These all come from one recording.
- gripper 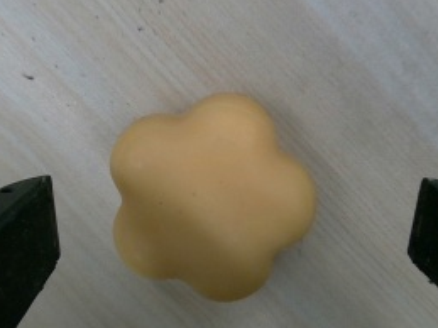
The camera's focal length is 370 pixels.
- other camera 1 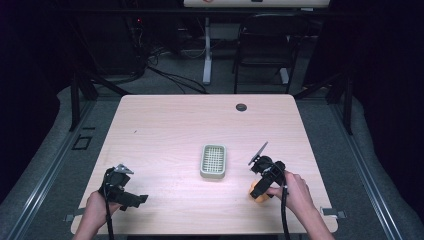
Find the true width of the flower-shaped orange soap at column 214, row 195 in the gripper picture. around 6 cm
